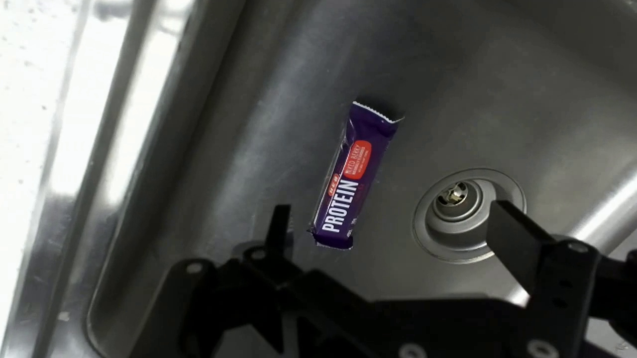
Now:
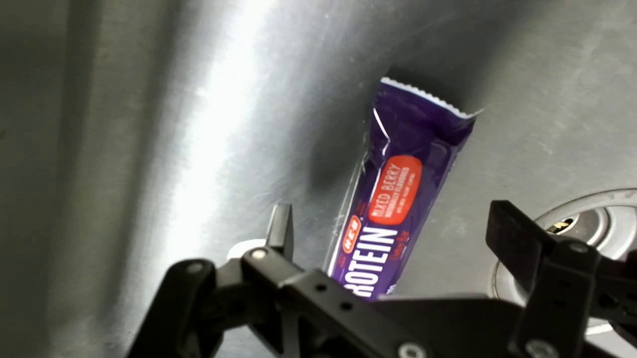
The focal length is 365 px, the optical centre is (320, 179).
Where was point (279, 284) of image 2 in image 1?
on the gripper
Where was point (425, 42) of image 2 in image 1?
[374, 85]
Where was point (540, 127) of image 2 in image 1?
[433, 131]
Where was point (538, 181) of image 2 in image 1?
[434, 161]
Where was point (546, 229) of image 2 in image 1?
[442, 191]
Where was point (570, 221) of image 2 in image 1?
[456, 187]
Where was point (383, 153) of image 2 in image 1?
[352, 139]
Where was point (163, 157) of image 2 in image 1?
[237, 136]
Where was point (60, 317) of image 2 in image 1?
[161, 231]
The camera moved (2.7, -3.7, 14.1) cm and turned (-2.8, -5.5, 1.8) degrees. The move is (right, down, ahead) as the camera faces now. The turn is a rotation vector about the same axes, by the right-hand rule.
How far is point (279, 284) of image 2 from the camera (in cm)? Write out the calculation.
In image 1: it moves with the camera, so can't triangulate
Estimated depth ≈ 9.7 cm
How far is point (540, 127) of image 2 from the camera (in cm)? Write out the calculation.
In image 1: (433, 131)
Lens distortion: small
Without the rotation = (433, 131) rotated by (2.8, 5.5, -1.8) degrees = (472, 106)
Disparity in x = 472 - 540 = -68 px
Pixels from centre = 472 - 320 = 152 px
Depth = (focal length · move right - pixels from centre · move ahead) / disparity = (365 · 2.7 - 152 · 14.1) / (-68) = (985.5 - 2143.2) / (-68) = -1157.7 / (-68) = 17.0 cm
